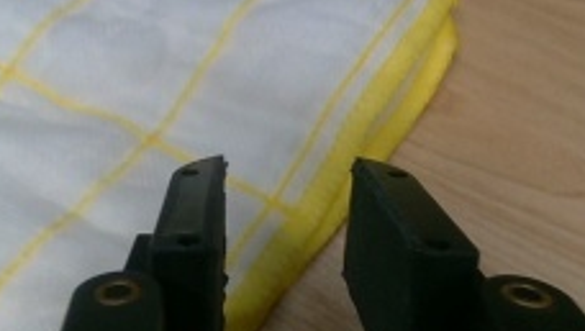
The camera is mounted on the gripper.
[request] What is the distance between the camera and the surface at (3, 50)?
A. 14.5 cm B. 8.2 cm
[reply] A
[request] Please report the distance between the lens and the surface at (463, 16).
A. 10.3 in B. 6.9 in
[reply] B
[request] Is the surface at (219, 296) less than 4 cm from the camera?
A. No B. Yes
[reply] A
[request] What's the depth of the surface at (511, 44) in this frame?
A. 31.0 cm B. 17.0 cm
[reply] B
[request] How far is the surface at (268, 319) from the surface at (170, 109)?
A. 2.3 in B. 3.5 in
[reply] A
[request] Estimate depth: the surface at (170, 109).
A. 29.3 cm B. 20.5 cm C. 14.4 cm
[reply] C
